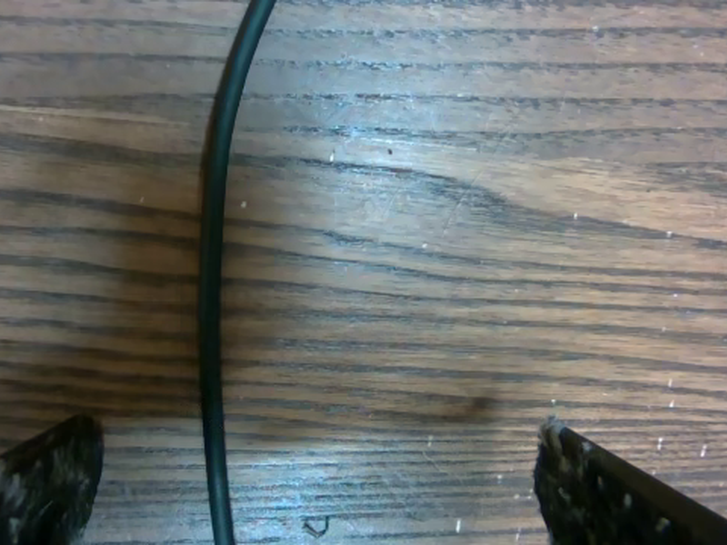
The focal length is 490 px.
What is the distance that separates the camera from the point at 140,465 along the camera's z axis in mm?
96

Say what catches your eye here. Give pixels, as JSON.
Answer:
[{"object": "cable strand", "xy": [211, 288]}]

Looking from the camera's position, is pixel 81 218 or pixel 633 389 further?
pixel 633 389

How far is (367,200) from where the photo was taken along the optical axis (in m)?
0.099

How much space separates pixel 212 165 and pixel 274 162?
0.012 metres

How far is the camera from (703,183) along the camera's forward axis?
11.7 centimetres

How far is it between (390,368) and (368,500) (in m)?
0.030

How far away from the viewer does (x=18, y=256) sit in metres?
0.086

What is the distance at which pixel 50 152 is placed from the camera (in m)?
0.085

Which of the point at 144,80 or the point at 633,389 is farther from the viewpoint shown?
the point at 633,389

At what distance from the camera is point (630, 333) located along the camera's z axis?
118 millimetres

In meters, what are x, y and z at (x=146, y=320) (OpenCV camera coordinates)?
(-0.042, 0.009, 0.092)

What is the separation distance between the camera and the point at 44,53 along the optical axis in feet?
0.270

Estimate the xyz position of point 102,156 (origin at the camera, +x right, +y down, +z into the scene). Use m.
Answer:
(-0.048, -0.021, 0.087)

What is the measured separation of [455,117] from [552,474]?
71 millimetres

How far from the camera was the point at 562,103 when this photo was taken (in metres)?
0.106

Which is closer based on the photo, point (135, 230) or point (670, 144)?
point (135, 230)

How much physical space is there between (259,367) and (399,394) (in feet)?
0.100
